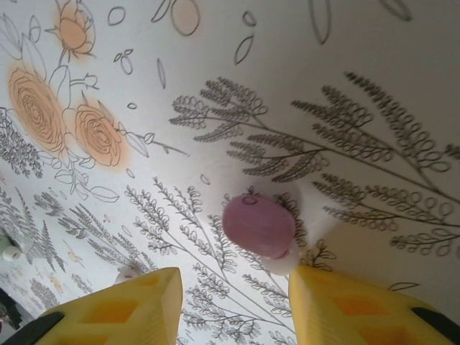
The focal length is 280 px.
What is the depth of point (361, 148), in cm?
6.6
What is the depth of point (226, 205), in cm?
9.6
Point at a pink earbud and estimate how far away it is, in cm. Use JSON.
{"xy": [257, 224], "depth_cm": 8.0}
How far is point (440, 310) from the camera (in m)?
0.074
